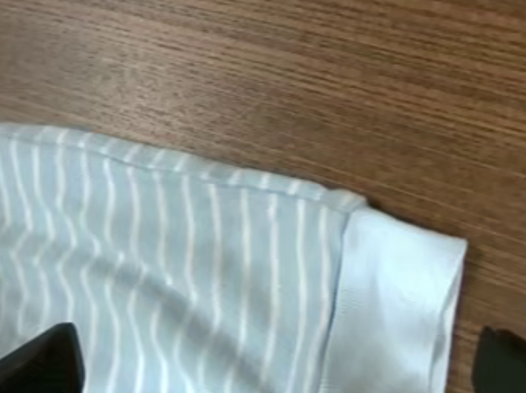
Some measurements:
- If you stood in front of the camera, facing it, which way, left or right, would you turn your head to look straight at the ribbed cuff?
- left
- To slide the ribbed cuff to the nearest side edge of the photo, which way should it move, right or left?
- right
